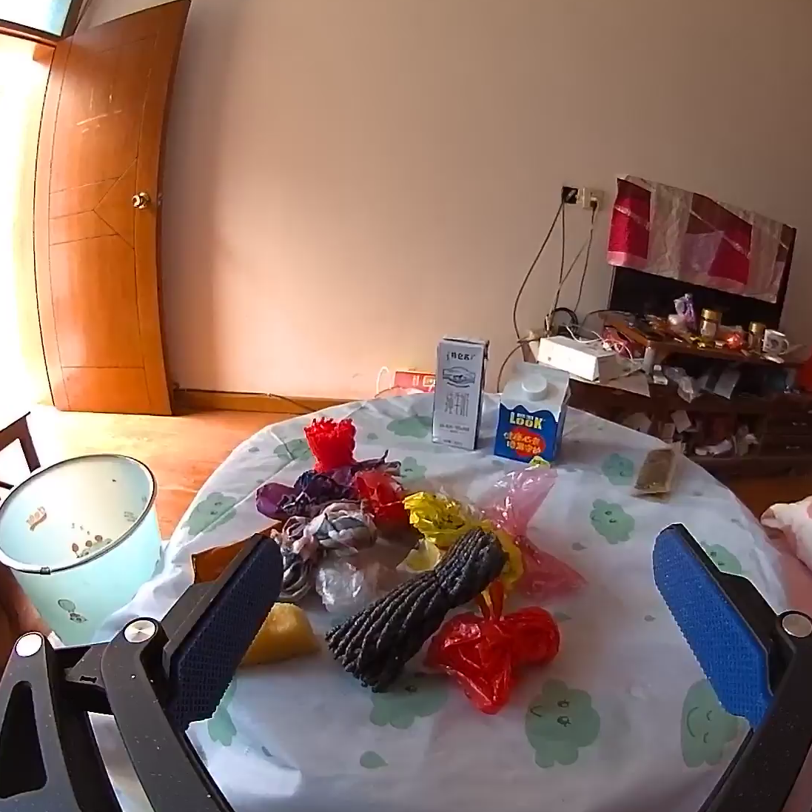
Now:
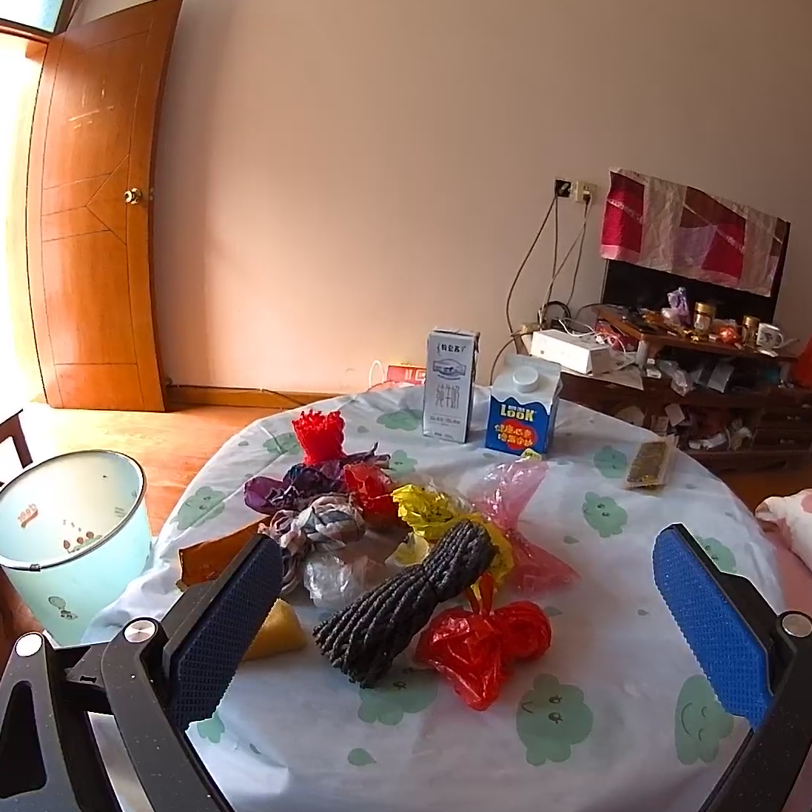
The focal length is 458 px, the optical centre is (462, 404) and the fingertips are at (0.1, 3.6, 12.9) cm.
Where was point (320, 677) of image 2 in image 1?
[333, 681]
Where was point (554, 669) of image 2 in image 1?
[563, 673]
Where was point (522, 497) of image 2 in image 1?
[531, 504]
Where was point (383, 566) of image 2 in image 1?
[394, 572]
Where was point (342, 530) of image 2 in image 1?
[355, 536]
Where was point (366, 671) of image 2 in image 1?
[378, 675]
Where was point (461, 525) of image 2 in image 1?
[472, 532]
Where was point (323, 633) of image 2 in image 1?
[335, 637]
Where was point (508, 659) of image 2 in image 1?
[518, 663]
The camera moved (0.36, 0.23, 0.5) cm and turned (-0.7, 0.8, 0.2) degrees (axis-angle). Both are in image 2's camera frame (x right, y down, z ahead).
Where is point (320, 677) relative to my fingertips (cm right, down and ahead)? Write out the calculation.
Same point in image 1: (333, 681)
Lens distortion: too large to triangulate
Depth ≈ 23.2 cm
Right of the camera ≈ -8.6 cm
Down from the camera ≈ 16.5 cm
From the fingertips = (right, down, depth) - fingertips = (-8.6, 16.5, 23.2) - (0.1, 3.6, 12.9) = (-8.7, 12.9, 10.3) cm
Between the fingers? no
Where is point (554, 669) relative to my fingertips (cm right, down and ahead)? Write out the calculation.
Same point in image 1: (563, 673)
Lens distortion: too large to triangulate
Depth ≈ 25.9 cm
Right of the camera ≈ 6.0 cm
Down from the camera ≈ 17.3 cm
From the fingertips = (right, down, depth) - fingertips = (6.0, 17.3, 25.9) - (0.1, 3.6, 12.9) = (5.9, 13.7, 13.0) cm
Between the fingers? no
